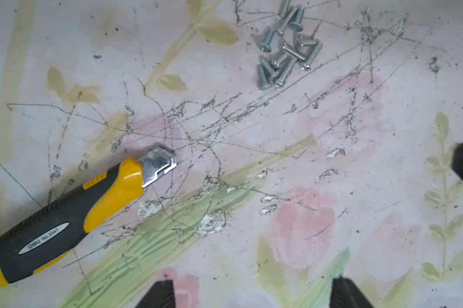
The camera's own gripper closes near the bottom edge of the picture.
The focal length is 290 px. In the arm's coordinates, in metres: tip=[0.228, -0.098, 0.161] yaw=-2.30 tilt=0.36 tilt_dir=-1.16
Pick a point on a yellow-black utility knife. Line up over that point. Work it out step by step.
Yellow-black utility knife: pixel (66, 224)
Where the gripper would land: (224, 171)
Error right in the picture: about -0.113 m
Error up in the picture: about -0.026 m
Picture right, in the arm's axes = (cos(yaw), sin(yaw)) = (cos(-2.30), sin(-2.30)) = (-0.666, -0.746)
Picture up, in the arm's axes = (-sin(yaw), cos(yaw)) = (0.746, -0.666)
Move = error right * picture right + error up * picture up = -0.113 * (-0.666, -0.746) + (-0.026) * (0.746, -0.666) = (0.056, 0.102) m
Goal = tip + move = (0.228, -0.098) + (0.056, 0.102) = (0.284, 0.004) m
Distance to move = sqrt(0.056^2 + 0.102^2) = 0.116 m
Lined up before the move (within 0.02 m)? 0.116 >= 0.02, so no
